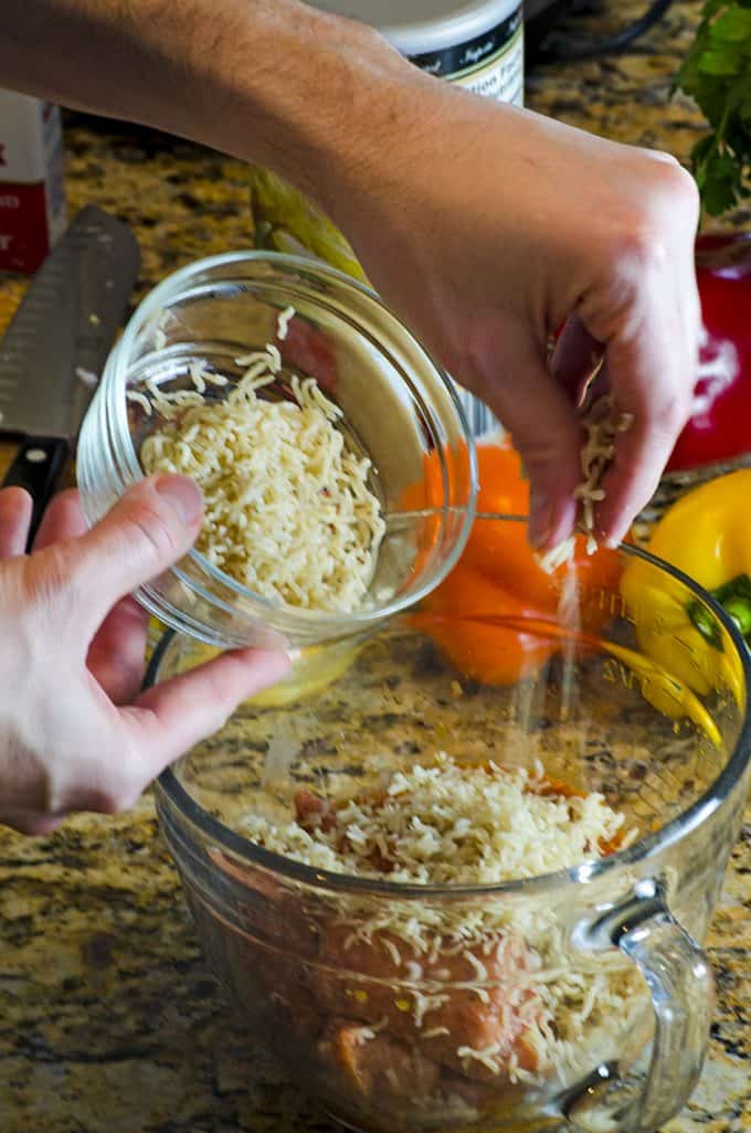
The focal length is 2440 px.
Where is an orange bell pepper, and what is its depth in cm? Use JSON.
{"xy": [509, 583], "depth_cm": 87.0}
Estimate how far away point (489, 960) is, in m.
0.710
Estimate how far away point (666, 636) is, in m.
0.827
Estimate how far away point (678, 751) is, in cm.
83.7
